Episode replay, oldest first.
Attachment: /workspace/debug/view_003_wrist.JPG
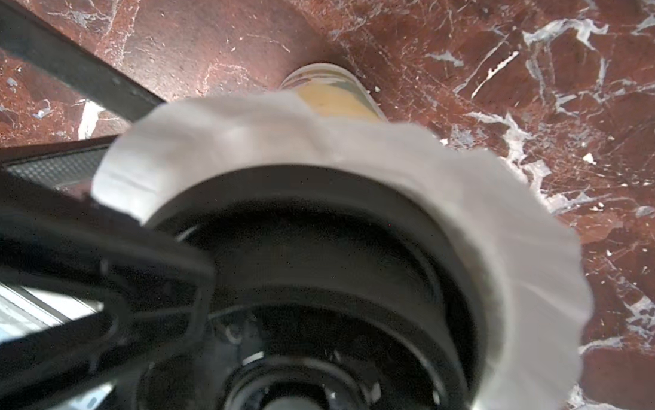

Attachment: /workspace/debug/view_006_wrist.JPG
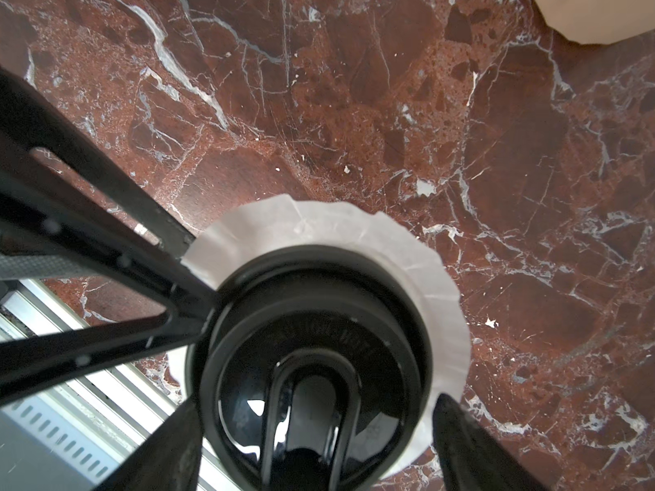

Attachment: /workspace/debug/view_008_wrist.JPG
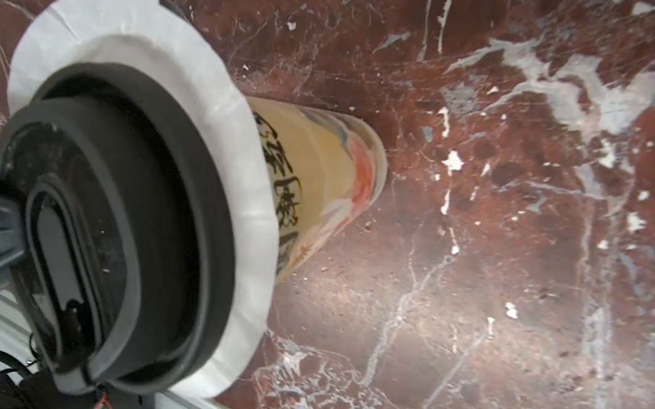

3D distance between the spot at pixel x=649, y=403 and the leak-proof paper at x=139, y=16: 0.273 metres
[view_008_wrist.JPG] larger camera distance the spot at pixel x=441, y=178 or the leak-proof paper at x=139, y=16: The spot at pixel x=441, y=178
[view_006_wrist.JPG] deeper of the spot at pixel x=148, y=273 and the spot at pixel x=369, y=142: The spot at pixel x=369, y=142
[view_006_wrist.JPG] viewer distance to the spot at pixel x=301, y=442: 0.084 metres
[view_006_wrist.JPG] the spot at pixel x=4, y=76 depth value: 0.078 metres
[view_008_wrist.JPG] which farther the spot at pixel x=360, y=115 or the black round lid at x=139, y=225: The spot at pixel x=360, y=115
